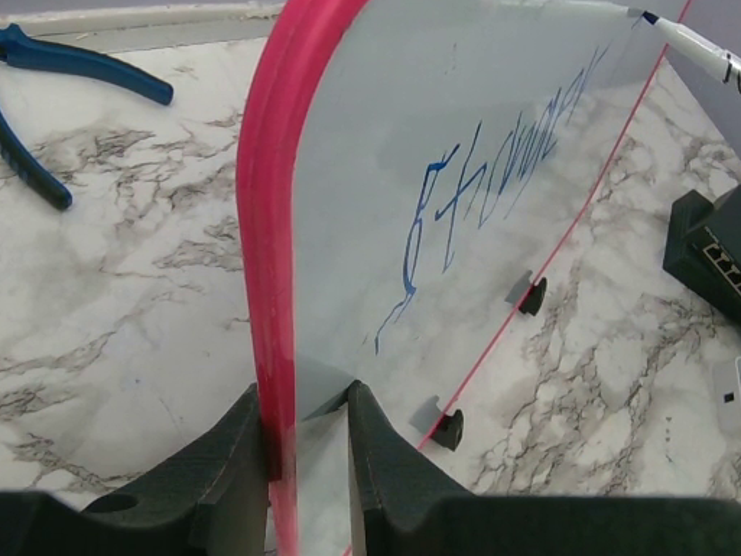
<question>To slide the white marker at (x=727, y=67) to the horizontal centre of the photo, which way should it move, left or right?</question>
<answer>Left</answer>
<question>Which side edge of the image, left or right, would the white marker at (x=727, y=67) reach if pushed sideways along the longest route out?</question>
<answer>Left</answer>
